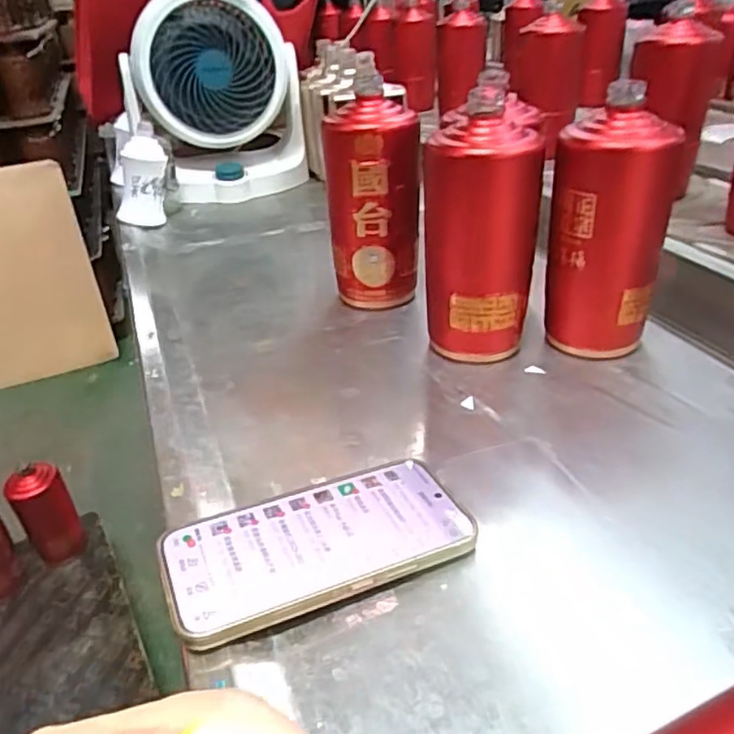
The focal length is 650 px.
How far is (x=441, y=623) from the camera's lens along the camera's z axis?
0.999ft

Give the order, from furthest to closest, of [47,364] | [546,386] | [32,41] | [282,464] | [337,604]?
[47,364]
[32,41]
[546,386]
[282,464]
[337,604]

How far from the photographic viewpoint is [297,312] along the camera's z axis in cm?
60.5

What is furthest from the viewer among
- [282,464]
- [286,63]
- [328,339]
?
[286,63]

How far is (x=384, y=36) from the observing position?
130.1 centimetres

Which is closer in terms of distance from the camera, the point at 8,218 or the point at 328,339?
the point at 328,339

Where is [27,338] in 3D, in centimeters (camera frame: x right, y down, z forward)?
(-90.8, -7.7, 172.5)

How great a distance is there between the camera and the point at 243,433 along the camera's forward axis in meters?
0.44

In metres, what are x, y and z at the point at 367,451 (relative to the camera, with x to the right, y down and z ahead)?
(0.000, 0.056, 0.423)

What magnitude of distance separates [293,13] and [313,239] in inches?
15.40

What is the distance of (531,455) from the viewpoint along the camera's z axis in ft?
1.35

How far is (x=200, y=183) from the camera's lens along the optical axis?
887mm

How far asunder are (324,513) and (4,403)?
1629 mm

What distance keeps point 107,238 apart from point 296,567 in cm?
201.5

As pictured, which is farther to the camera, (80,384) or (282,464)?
(80,384)

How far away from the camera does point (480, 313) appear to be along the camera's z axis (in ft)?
1.58

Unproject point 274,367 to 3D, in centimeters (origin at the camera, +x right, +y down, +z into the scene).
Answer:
(-7.5, 0.0, 52.3)

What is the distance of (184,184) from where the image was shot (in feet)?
2.88

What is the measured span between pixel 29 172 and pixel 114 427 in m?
0.66

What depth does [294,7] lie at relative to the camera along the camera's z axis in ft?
3.06

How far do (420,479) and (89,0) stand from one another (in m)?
0.85

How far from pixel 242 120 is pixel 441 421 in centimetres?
63.1

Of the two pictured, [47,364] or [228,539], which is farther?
[47,364]
